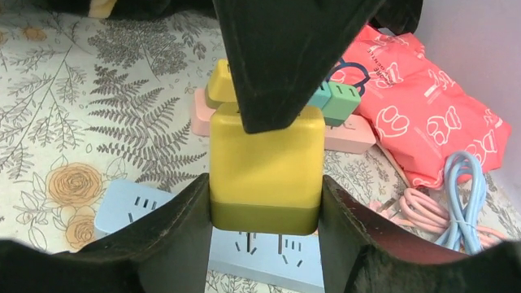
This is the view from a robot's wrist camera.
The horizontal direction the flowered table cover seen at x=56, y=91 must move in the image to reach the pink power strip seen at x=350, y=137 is right.
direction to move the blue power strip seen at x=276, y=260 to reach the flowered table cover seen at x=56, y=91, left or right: left
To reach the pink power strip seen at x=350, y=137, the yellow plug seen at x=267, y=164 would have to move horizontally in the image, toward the right.
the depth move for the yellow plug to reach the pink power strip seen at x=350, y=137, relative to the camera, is farther
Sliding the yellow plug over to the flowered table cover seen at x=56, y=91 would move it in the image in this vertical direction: up.
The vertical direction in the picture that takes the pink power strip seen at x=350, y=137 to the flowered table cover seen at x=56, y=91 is up.
